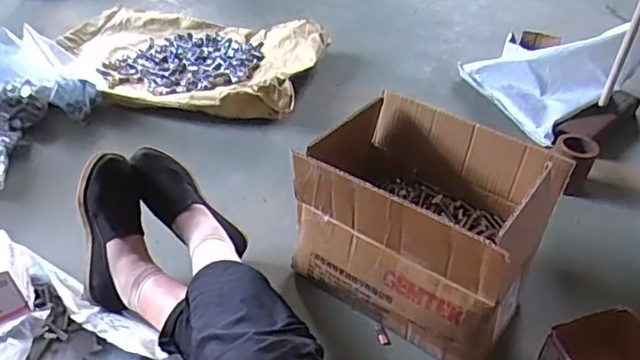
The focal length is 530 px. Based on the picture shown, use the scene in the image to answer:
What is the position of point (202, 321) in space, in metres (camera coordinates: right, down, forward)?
(-0.137, 0.164, 0.612)

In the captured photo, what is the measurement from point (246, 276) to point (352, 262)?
187mm

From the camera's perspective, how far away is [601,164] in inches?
46.57

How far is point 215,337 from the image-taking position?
55.1cm

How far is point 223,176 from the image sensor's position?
3.674 ft

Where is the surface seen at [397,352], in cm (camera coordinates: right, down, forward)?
(12.1, 26.9, 80.6)

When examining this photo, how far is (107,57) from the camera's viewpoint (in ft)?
5.035

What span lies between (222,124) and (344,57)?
472 mm

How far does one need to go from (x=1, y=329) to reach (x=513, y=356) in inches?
30.31

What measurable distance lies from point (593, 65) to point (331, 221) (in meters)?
0.958

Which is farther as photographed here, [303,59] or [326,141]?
[303,59]

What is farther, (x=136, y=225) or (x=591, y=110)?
(x=591, y=110)

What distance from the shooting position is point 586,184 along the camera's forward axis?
44.86 inches

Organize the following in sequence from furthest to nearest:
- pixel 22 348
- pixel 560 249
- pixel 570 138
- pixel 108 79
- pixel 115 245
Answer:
1. pixel 108 79
2. pixel 570 138
3. pixel 560 249
4. pixel 115 245
5. pixel 22 348

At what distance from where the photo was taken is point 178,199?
876 mm

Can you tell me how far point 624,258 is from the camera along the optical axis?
3.259 ft

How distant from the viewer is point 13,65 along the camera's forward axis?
1.234 meters

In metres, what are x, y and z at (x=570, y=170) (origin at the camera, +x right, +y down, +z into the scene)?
(0.367, -0.014, 0.760)

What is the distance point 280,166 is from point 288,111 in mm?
193

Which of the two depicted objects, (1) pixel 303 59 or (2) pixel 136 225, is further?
(1) pixel 303 59

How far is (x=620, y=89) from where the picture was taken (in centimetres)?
131.7

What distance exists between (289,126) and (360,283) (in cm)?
57.9

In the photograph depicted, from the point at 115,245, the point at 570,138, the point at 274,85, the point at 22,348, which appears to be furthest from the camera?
the point at 274,85
